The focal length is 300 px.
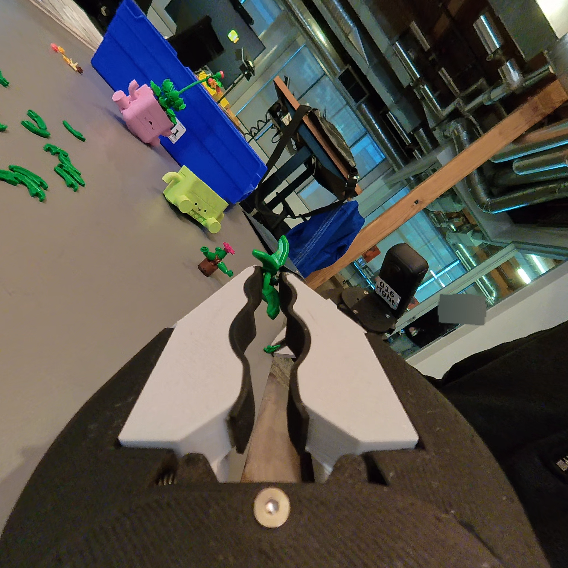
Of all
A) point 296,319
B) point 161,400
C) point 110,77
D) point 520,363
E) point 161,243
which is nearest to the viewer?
point 161,400

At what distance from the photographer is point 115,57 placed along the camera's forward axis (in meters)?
0.450

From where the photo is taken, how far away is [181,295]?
0.796 ft

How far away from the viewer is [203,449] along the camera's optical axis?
0.207ft

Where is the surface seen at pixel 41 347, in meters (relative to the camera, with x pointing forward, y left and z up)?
(0.122, 0.101, -0.027)

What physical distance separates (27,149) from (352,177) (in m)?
1.665

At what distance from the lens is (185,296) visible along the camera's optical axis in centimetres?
24.6

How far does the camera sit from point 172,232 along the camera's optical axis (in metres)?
0.307

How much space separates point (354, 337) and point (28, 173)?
0.213 metres

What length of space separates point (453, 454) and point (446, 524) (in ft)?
0.056

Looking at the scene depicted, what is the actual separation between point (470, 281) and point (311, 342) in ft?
14.156

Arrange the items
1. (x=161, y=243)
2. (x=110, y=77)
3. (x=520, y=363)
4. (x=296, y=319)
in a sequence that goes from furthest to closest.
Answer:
(x=110, y=77) → (x=520, y=363) → (x=161, y=243) → (x=296, y=319)

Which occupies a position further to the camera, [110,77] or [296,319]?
[110,77]

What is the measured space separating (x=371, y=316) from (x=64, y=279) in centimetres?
30.1

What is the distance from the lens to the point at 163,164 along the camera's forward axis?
0.433 m

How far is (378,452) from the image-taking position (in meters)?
0.061

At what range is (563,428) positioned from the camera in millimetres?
227

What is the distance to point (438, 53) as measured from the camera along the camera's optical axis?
158.04 inches

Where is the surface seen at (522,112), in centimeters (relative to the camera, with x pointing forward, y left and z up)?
(260.6, -192.5, 137.5)

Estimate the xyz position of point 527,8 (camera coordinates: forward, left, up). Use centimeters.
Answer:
(208.9, -154.3, 174.2)

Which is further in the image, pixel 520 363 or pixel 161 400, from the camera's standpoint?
pixel 520 363
